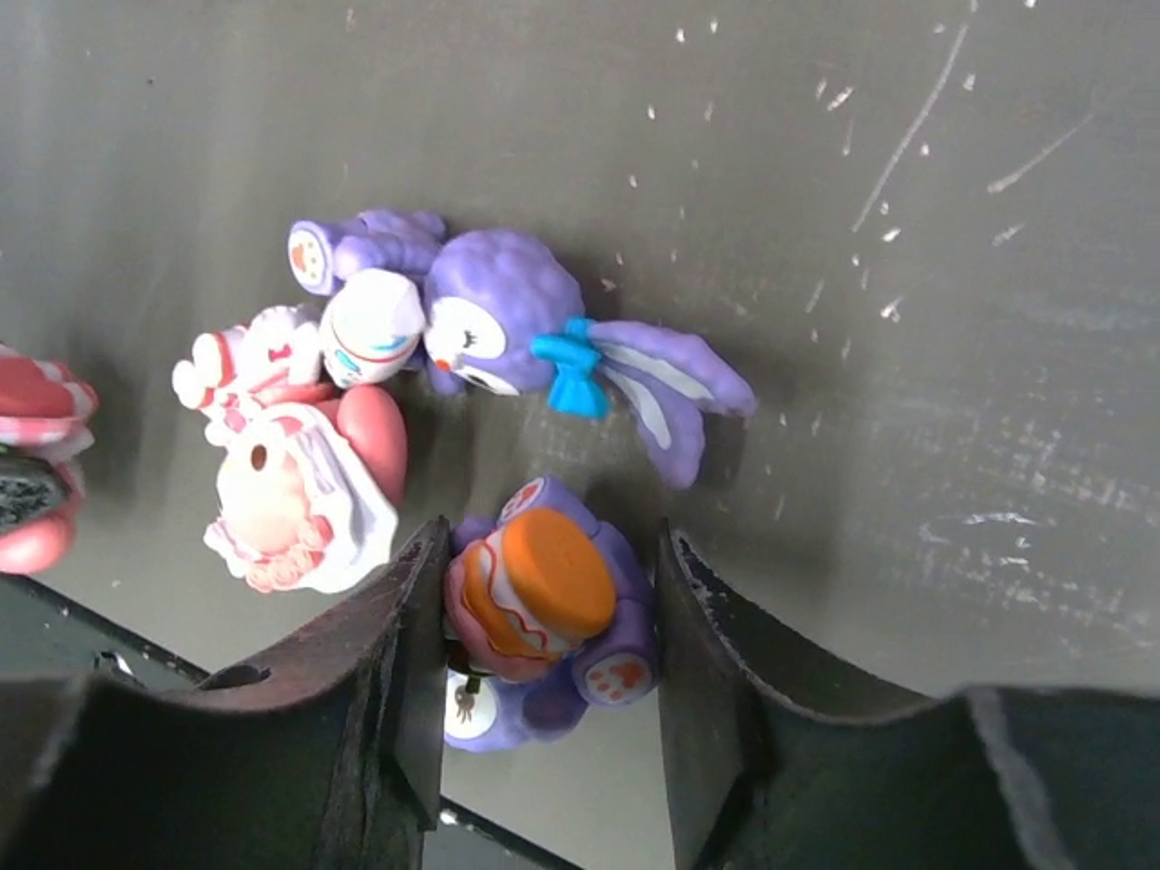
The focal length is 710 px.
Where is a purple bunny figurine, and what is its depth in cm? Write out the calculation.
Position in the image: (510, 330)
Edges: (425, 289), (732, 414)
Apparent size = √((732 − 425)² + (414 − 289)²) = 331 px
True size ≈ 6.0 cm
Distance = focal length × true size / apparent size = 710 × 6.0 / 331 = 12.9 cm
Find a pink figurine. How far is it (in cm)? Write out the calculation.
Position in the image: (46, 406)
Edges: (48, 363), (48, 568)
Apparent size = 568 − 363 = 205 px
True size ≈ 5.5 cm
Distance = focal length × true size / apparent size = 710 × 5.5 / 205 = 19.0 cm
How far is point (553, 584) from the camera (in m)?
0.117
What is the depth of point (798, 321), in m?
0.140
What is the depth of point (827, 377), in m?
0.139
